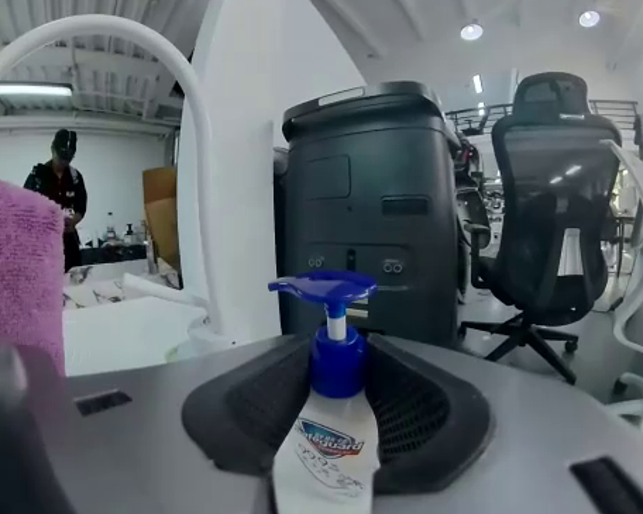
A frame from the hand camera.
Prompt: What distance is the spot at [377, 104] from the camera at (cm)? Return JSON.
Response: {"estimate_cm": 45.9}

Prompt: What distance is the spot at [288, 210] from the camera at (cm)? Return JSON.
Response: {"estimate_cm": 68.6}

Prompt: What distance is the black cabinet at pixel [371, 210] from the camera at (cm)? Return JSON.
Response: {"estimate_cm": 54.2}

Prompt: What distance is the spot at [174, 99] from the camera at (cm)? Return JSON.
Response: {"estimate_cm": 214.5}

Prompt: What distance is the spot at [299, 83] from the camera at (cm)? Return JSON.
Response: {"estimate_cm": 165.7}

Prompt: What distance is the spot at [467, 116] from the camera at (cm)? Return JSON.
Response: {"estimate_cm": 408.6}

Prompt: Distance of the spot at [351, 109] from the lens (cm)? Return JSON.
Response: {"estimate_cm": 48.7}

